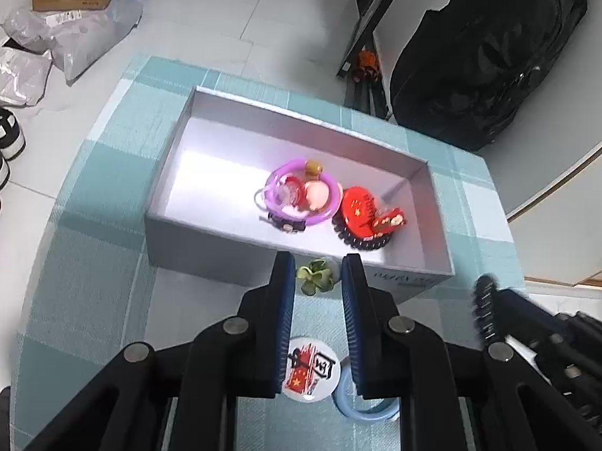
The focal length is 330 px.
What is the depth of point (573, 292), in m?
0.969
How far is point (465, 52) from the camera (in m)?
0.456
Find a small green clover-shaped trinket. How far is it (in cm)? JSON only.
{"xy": [315, 282], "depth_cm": 12.5}
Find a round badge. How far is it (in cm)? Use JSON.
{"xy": [311, 369], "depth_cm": 17.3}
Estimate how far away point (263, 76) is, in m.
0.999
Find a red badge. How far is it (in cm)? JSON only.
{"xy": [359, 206], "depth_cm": 25.0}
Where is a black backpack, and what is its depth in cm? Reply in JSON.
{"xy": [485, 47], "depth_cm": 42.2}
